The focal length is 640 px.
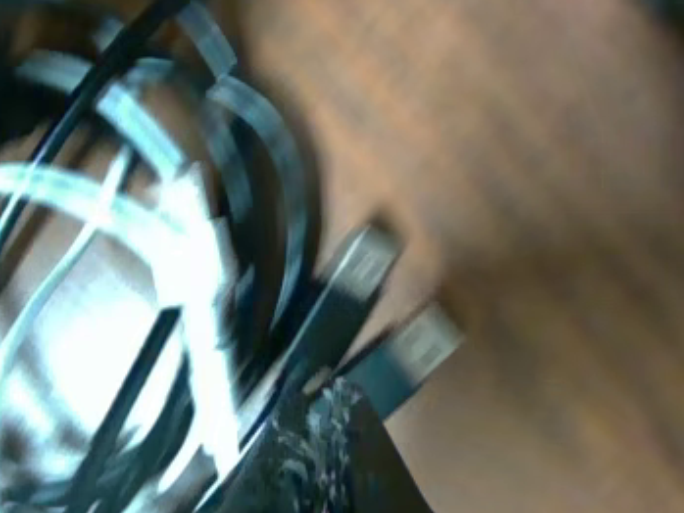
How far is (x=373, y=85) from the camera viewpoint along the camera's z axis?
15.1cm

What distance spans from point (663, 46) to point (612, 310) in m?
0.063

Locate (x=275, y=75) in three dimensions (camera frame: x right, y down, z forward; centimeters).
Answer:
(-1.6, -4.4, 15.1)

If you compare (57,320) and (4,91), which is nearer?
(4,91)

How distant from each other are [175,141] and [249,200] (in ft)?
0.077

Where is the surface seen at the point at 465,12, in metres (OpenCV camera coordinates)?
(0.029, -0.058, 0.150)

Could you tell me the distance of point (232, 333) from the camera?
145 millimetres

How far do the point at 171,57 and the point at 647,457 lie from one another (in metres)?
0.146

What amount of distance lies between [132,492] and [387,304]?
0.074m

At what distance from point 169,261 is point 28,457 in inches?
2.40

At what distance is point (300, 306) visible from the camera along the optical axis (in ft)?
0.483

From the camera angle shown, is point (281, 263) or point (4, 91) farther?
point (281, 263)

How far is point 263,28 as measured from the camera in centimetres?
15.1

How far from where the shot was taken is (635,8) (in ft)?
0.489

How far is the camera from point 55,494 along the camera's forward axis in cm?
15.3

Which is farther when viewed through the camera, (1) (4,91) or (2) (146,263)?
(2) (146,263)

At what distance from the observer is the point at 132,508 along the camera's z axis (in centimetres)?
15.0

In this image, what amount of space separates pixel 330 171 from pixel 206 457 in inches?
2.87

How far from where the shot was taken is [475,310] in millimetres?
152

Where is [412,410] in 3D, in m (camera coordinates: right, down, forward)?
(0.016, 0.036, 0.154)

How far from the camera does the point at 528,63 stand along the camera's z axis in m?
0.150
